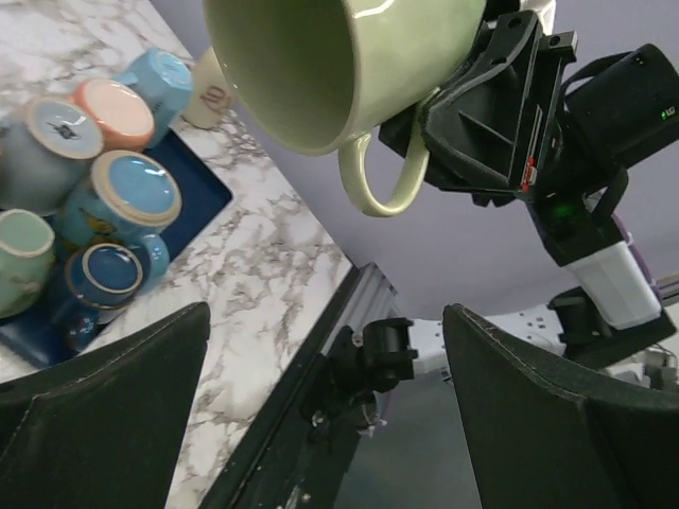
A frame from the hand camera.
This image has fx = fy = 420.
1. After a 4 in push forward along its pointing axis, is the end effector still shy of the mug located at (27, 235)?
yes
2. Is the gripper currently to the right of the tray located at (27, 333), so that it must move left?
yes
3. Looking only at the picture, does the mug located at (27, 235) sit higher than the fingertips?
Yes.
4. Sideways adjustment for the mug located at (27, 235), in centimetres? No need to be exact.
It's 25 cm to the left.
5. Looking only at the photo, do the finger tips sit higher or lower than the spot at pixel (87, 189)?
The finger tips are lower in the photo.
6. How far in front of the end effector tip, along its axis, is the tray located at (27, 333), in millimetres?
The tray located at (27, 333) is 101 mm ahead.
